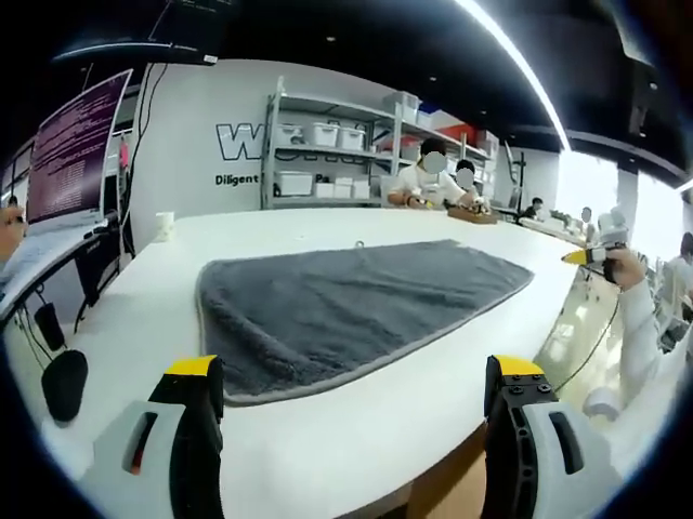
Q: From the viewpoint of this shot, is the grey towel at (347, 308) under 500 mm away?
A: Yes
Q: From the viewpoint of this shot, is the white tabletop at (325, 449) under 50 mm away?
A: No
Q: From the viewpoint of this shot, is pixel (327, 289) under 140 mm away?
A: No
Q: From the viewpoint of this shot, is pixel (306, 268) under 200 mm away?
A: No
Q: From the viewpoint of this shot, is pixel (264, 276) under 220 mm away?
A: No
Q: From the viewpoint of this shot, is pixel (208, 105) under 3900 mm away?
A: Yes
